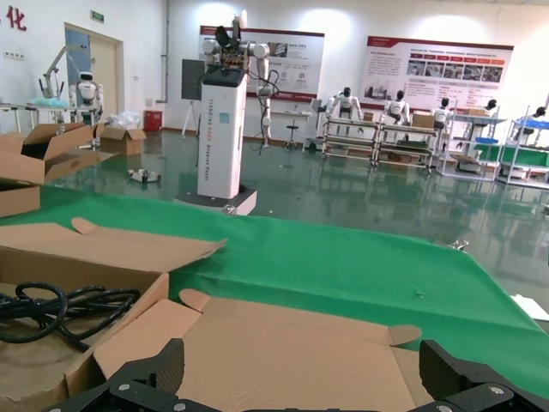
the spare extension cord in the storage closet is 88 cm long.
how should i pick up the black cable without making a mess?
grip the whole coiled bundle at once and lift it slowly so it doesn't unravel.
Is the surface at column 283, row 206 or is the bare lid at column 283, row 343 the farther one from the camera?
Of the surface at column 283, row 206 and the bare lid at column 283, row 343, the more remote from the camera is the surface at column 283, row 206.
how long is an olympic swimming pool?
50 metres
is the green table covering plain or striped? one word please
plain
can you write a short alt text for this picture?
a robotics lab with open cardboard boxes on a green-covered table and several robots in the background.
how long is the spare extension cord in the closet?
88 cm
